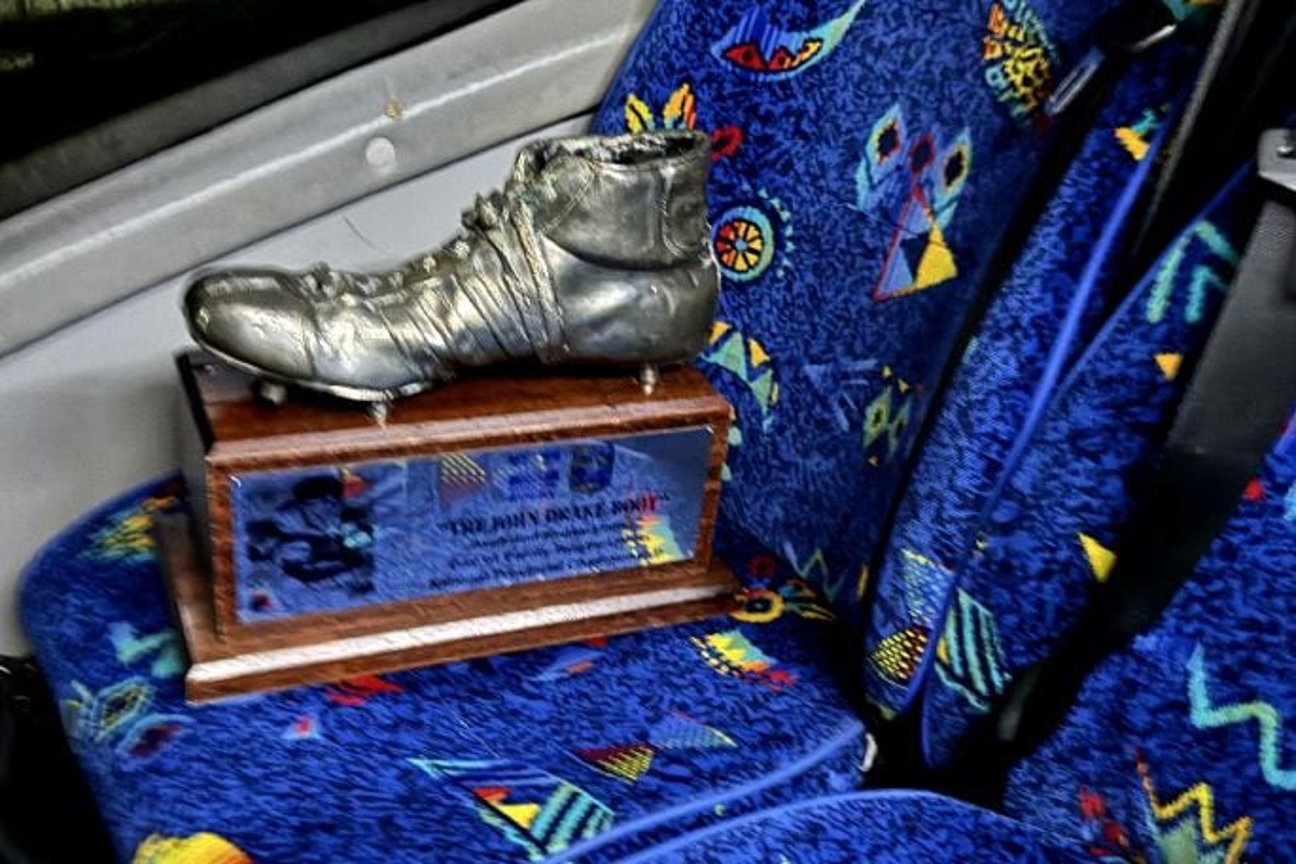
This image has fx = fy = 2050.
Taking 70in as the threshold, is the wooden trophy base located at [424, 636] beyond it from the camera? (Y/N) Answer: N
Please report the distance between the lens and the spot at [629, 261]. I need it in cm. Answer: approximately 105.8cm
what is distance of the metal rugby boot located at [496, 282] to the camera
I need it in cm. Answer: approximately 104.6cm
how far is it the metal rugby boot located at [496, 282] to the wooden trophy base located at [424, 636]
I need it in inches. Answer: approximately 7.5in
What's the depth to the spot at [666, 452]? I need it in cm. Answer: approximately 109.4cm
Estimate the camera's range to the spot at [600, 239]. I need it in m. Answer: approximately 1.047m
